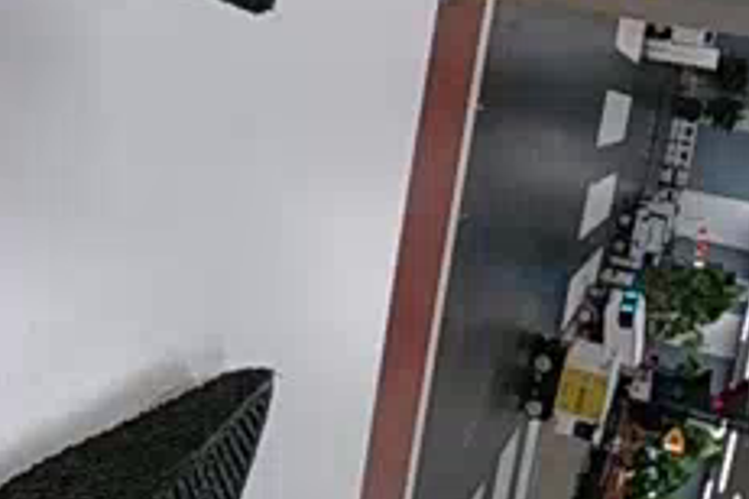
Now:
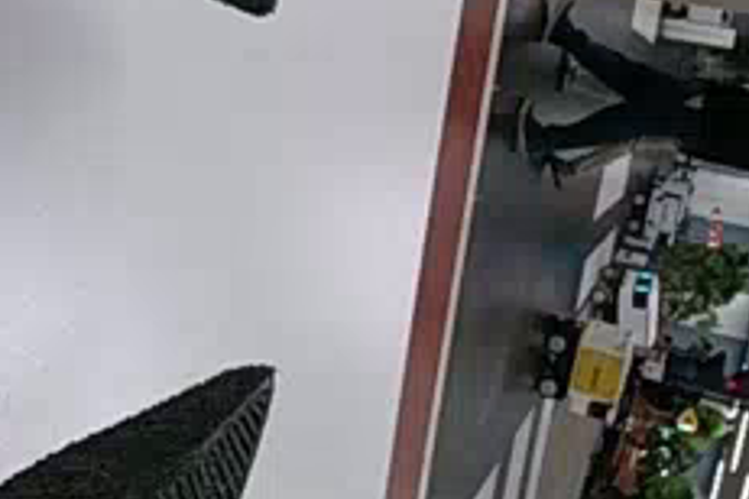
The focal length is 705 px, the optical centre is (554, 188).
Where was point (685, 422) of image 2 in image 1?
[672, 442]
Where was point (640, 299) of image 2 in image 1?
[626, 319]
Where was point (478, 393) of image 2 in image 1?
[462, 414]
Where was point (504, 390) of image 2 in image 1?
[490, 411]
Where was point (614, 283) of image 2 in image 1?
[600, 302]
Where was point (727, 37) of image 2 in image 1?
[711, 57]
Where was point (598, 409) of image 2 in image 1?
[584, 430]
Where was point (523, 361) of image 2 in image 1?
[509, 381]
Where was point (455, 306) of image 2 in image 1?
[439, 326]
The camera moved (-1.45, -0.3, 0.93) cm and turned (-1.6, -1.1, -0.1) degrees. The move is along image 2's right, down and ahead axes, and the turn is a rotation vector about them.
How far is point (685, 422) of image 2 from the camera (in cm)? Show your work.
In image 1: (672, 442)
Lens distortion: small
Corrected for the turn = (672, 442) rotated by (1.6, 1.1, 0.1) degrees = (684, 421)
Parallax in x = 684 − 685 = -1 px, too small to triangulate
Depth ≈ 1211.3 cm
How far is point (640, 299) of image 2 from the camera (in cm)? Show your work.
In image 1: (626, 319)
Lens distortion: small
Corrected for the turn = (626, 319) rotated by (1.6, 1.1, 0.1) degrees = (639, 299)
Parallax in x = 639 − 640 = -1 px, too small to triangulate
Depth ≈ 740.4 cm
